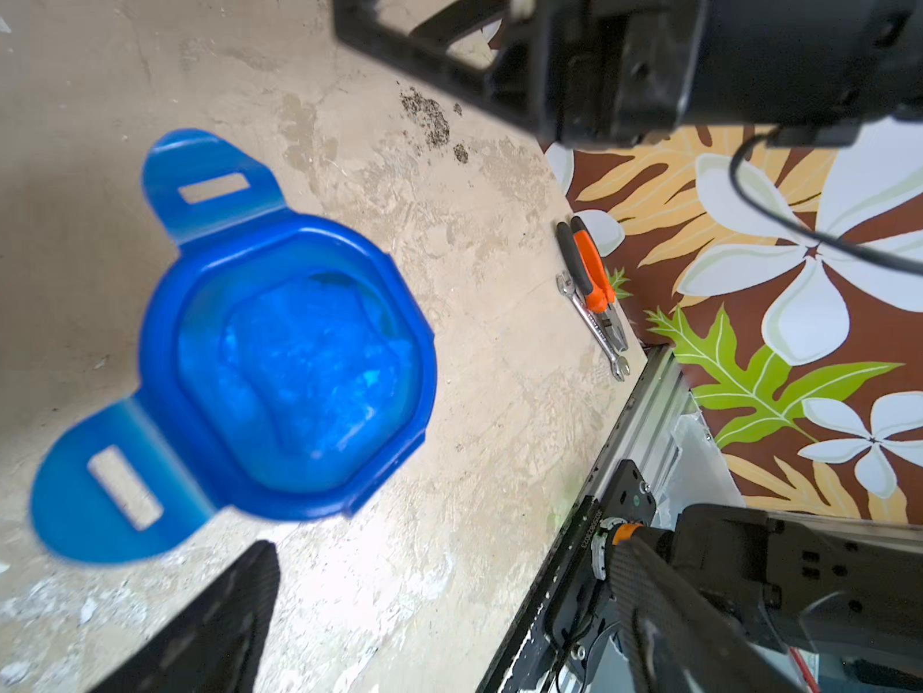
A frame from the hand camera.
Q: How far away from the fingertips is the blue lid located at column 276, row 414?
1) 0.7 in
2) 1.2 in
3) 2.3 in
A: 3) 2.3 in
